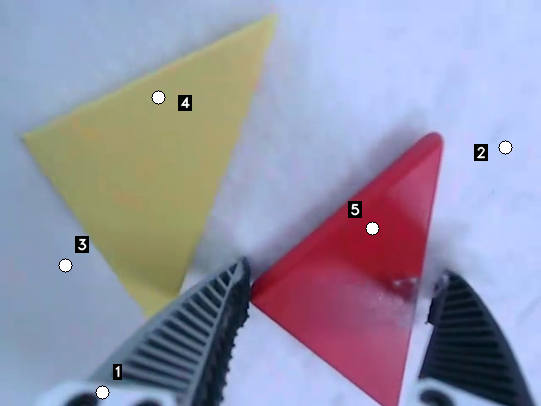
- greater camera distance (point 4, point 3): point 3
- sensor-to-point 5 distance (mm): 107
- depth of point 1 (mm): 73
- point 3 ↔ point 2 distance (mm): 130
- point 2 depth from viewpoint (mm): 99
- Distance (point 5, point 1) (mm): 75
